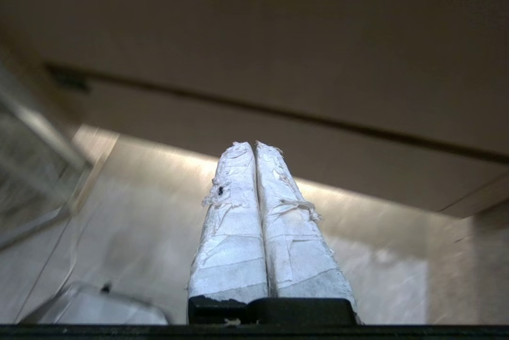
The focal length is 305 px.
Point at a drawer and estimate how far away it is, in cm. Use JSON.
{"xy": [301, 156], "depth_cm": 72.3}
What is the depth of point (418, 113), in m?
0.498
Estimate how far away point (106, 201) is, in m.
1.086
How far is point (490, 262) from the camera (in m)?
0.642
